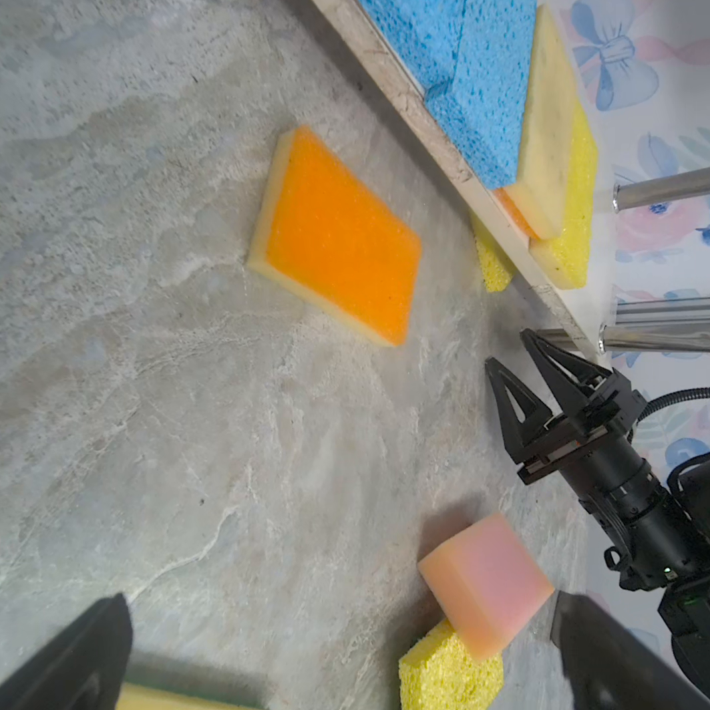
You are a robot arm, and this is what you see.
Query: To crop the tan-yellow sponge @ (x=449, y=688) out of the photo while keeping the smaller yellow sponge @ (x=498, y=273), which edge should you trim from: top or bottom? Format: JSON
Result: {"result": "bottom"}
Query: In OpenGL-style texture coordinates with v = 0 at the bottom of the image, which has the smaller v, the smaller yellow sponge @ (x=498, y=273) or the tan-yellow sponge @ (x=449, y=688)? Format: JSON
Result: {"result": "the tan-yellow sponge"}
